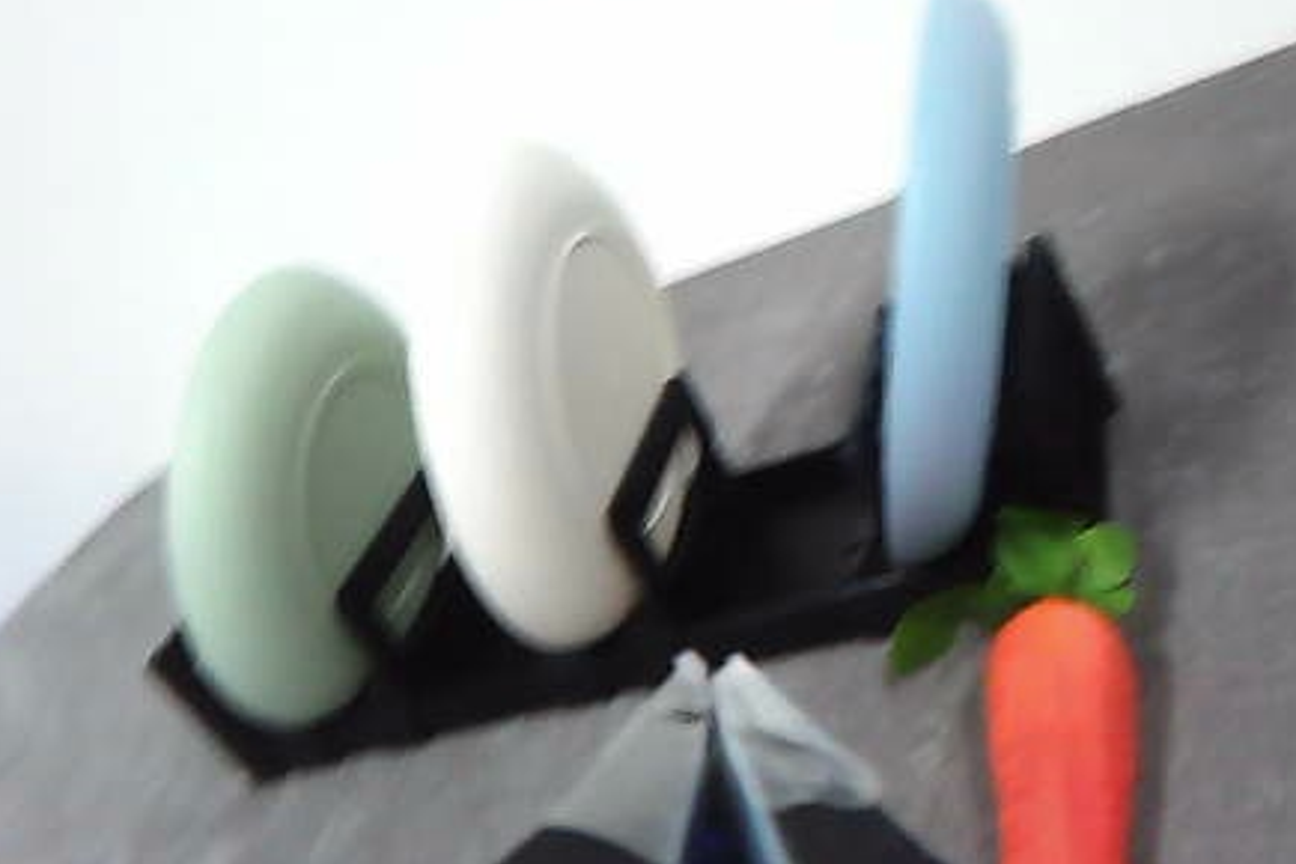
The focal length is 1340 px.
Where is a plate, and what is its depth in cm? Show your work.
Pixel: (296, 454)
Endpoints: (235, 712), (336, 282)
Span in pixels = sqrt((336 - 235)**2 + (712 - 282)**2) = 442 px
Real span ~ 17.9 cm
Depth = focal length * real span / span in pixels = 1340 * 17.9 / 442 = 54.3 cm
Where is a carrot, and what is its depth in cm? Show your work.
Pixel: (1059, 683)
Endpoints: (996, 780), (1133, 780)
Span in pixels = 1133 - 996 = 137 px
Real span ~ 3.5 cm
Depth = focal length * real span / span in pixels = 1340 * 3.5 / 137 = 34.2 cm
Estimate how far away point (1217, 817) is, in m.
0.35
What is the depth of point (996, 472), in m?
0.43
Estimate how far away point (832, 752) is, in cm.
11.2
